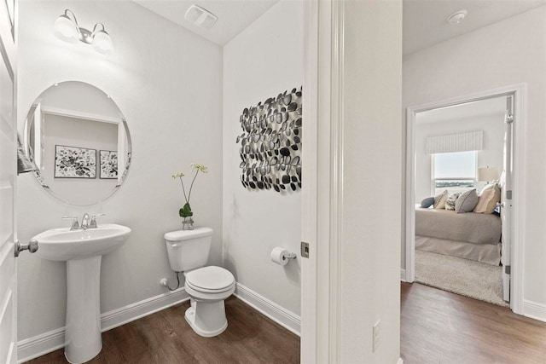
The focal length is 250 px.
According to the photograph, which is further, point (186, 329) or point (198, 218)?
point (198, 218)

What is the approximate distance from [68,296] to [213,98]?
1.97 meters

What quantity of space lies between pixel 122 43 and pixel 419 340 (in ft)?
10.3

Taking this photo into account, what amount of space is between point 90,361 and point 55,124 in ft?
5.18

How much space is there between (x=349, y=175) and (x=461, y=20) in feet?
7.67

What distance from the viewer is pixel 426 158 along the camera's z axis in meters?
6.11

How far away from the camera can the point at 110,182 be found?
191cm

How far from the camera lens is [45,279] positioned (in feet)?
5.40

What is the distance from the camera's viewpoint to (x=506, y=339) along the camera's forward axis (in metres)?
1.77

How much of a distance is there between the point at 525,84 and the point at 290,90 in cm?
197

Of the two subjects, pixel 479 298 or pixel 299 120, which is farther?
pixel 479 298

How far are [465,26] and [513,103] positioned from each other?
83 centimetres

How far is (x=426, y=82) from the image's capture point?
265cm

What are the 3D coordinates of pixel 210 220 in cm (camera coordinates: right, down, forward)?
(-63, 39, 250)

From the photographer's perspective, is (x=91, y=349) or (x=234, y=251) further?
(x=234, y=251)

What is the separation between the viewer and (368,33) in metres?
1.06

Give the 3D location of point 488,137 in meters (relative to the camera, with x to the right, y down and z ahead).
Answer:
(4.54, -0.94, 5.23)

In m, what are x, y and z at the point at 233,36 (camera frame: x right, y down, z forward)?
(-0.39, -1.43, 2.43)

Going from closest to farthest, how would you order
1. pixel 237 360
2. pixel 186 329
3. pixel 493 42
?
pixel 237 360, pixel 186 329, pixel 493 42

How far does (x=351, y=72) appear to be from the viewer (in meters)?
0.93

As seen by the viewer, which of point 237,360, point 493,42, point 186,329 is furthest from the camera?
point 493,42

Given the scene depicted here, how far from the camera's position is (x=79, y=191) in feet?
5.88

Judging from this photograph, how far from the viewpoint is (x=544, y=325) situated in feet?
6.31
